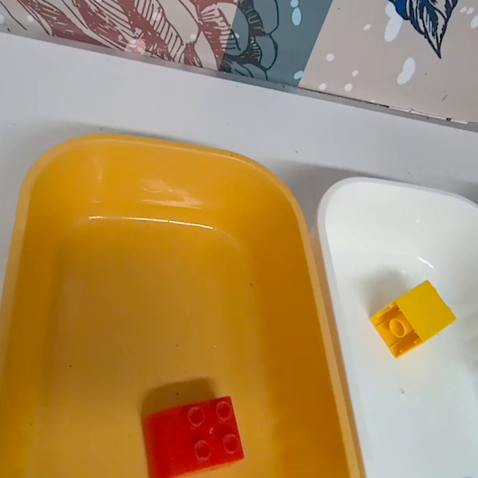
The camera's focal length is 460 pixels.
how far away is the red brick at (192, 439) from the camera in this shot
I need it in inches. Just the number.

9.5

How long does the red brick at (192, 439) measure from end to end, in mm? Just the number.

49

